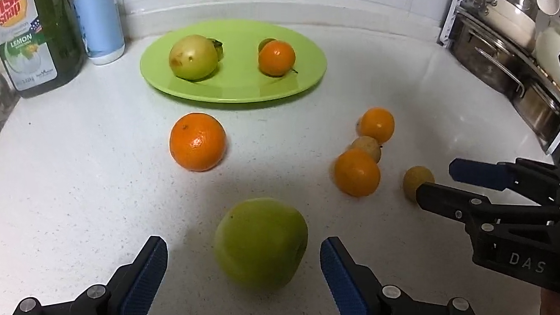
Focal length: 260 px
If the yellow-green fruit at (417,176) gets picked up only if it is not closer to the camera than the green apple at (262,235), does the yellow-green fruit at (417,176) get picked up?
yes
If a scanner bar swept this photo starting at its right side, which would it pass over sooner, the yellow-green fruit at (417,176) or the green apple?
the yellow-green fruit
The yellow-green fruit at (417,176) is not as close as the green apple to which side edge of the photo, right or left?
left
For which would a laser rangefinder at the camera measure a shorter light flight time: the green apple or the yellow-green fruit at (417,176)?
the green apple
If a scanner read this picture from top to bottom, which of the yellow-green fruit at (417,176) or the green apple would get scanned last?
the green apple
